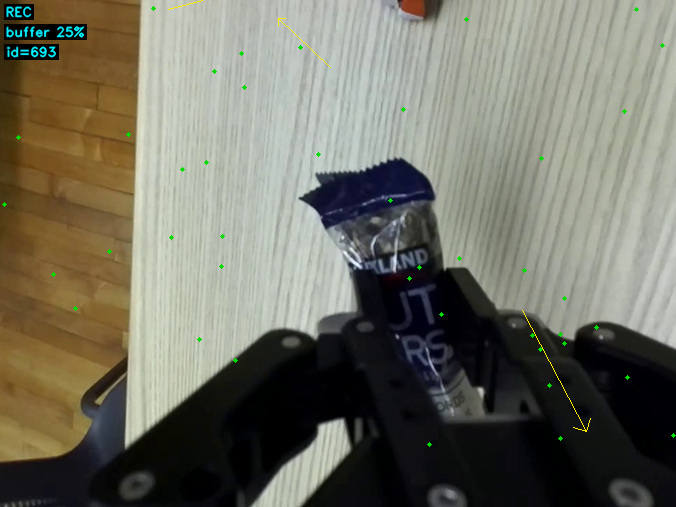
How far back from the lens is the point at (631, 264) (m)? Around 0.231 m.
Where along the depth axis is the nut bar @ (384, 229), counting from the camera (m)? Around 0.160 m.
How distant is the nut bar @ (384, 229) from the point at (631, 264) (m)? Around 0.134 m.
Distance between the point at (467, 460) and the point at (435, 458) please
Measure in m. Around 0.014 m.
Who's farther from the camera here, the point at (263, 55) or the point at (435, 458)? The point at (263, 55).
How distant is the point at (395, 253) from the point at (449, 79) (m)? Around 0.118 m.
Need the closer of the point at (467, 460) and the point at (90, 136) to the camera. The point at (467, 460).
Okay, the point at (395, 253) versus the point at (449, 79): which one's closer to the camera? The point at (395, 253).
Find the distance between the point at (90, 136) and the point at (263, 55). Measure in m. Around 1.031 m.
